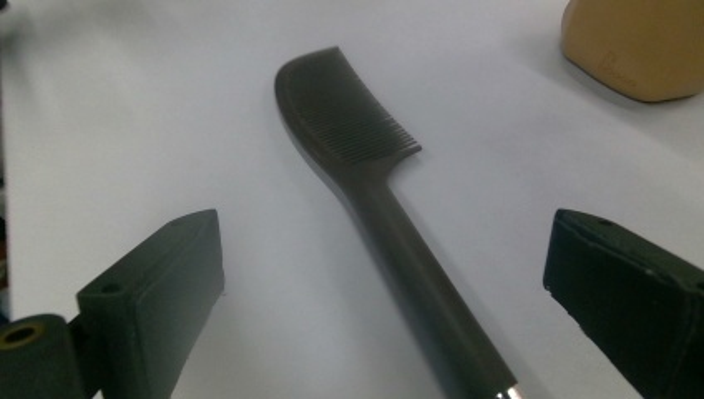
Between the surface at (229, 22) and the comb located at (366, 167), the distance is 18.6cm.
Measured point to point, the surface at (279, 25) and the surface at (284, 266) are 19.1cm apart.
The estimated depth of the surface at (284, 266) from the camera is 16.1cm.
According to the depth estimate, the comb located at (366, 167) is 17.7cm from the camera.
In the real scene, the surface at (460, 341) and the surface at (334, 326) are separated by 4.8cm, point to point.
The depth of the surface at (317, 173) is 18.7cm.
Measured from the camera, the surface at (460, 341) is 13.0cm away.
